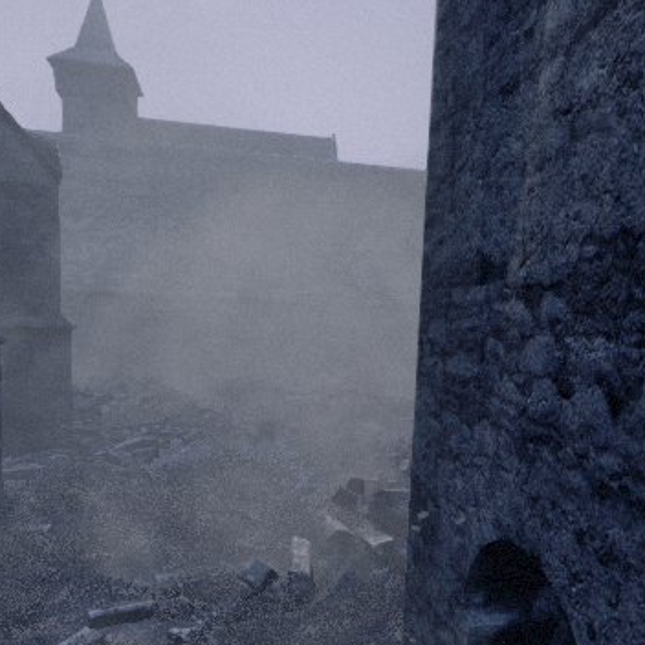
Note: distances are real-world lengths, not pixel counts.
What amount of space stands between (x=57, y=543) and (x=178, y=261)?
15889mm

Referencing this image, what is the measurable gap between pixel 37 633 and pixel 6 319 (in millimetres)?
6596

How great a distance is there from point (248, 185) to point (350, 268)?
20.0 feet

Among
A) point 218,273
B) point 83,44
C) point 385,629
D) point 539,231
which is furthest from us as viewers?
point 83,44

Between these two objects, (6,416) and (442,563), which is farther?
(6,416)

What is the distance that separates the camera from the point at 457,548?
3097mm

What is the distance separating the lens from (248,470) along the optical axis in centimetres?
889

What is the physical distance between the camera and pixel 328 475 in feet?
29.0

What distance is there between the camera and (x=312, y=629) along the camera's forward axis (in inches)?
181

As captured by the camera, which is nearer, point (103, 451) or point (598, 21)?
point (598, 21)

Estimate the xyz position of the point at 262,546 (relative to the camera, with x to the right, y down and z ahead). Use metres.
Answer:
(-0.62, 2.41, 6.16)

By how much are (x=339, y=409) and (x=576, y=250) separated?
12.1 meters

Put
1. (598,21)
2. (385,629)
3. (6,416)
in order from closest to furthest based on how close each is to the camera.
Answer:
(598,21) → (385,629) → (6,416)

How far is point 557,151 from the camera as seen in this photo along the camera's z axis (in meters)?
2.29

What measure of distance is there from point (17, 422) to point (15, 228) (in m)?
3.21

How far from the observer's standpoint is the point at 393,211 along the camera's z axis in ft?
82.3

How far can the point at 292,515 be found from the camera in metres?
7.03

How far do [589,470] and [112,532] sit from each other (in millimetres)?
5946

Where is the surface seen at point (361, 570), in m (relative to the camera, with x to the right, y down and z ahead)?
(0.41, 2.51, 5.68)

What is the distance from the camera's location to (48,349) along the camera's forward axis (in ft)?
34.7

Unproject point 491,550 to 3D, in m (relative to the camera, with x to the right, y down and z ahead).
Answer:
(0.86, 1.16, 2.80)

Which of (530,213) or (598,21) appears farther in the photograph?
(530,213)

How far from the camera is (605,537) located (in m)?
1.81
